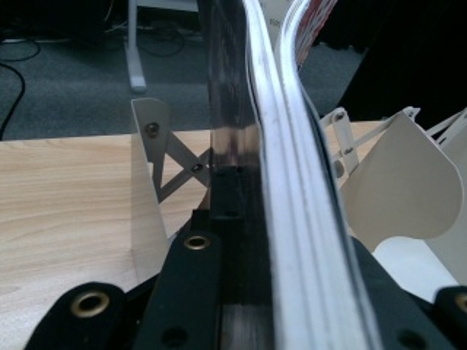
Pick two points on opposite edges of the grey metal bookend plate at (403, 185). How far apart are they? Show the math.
True size: about 9.6 cm
Edge pixels: (365, 159), (440, 234)
Apparent size = sqrt((440 - 365)^2 + (234 - 159)^2) = 106 px
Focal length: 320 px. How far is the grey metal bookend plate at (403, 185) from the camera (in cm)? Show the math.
Depth = focal length * true size / apparent size = 320 * 9.6 / 106 = 29.0 cm
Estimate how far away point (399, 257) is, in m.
0.361
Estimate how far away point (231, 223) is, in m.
0.087
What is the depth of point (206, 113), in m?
1.509
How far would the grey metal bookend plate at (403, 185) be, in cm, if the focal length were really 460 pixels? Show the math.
Depth = focal length * true size / apparent size = 460 * 9.6 / 106 = 41.7 cm
